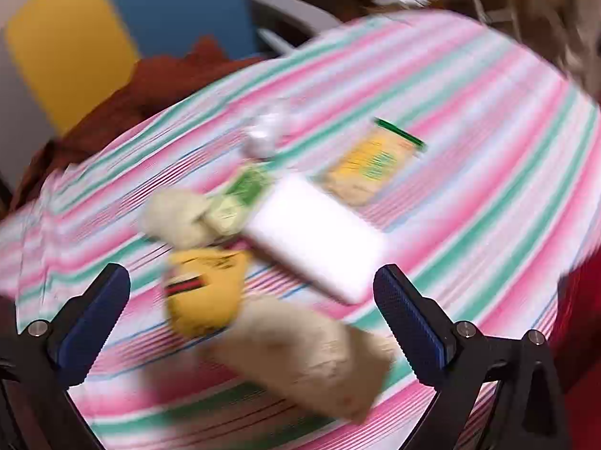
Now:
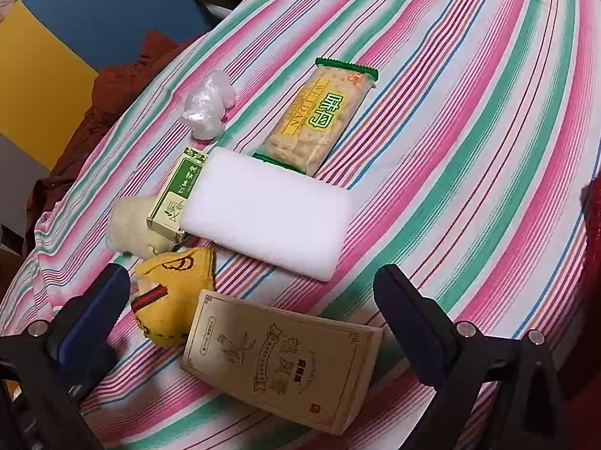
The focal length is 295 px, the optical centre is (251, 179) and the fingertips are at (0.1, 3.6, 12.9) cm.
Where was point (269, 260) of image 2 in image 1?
[310, 276]
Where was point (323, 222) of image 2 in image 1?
[361, 254]
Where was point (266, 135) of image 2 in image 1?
[319, 170]
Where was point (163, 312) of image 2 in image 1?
[198, 302]
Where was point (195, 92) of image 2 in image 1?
[261, 112]
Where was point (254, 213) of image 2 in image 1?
[313, 234]
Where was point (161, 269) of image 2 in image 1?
[197, 263]
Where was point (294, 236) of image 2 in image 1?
[340, 261]
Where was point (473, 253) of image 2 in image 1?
[471, 304]
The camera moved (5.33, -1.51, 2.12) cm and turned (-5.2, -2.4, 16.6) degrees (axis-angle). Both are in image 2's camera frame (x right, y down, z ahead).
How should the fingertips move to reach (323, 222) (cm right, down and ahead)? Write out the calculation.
Match in image 1: (361, 254)
Lens distortion: too large to triangulate
Estimated depth ~ 16.6 cm
Right of the camera ~ 4.2 cm
Down from the camera ~ 2.5 cm
Offset = (right, down, depth) - fingertips = (4.2, 2.5, 16.6) - (0.1, 3.6, 12.9) = (4.1, -1.1, 3.7) cm
Between the fingers? no
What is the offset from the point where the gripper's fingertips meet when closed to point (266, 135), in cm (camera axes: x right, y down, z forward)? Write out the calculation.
Match in image 1: (319, 170)
Lens distortion: small
With the camera's turn undone = (319, 170) rotated by (5.2, 2.4, -16.6) degrees = (323, 122)
Disparity in x = 323 - 266 = 57 px
Pixels from centre = 323 - 251 = 72 px
Depth = (focal length * move right - pixels from centre * move ahead) / disparity = (295 * 5.33 - 72 * 2.12) / 57 = (1572.35 - 152.64) / 57 = 1419.71 / 57 = 24.9 cm
Right of the camera = (x - centre x) * depth / focal length = (266 - 251) * 24.9 / 295 = 1.3 cm
Down from the camera = (y - centre y) * depth / focal length = (135 - 179) * 24.9 / 295 = -3.7 cm
Offset = (right, down, depth) - fingertips = (1.3, -3.7, 24.9) - (0.1, 3.6, 12.9) = (1.2, -7.3, 12.0) cm
Between the fingers? no
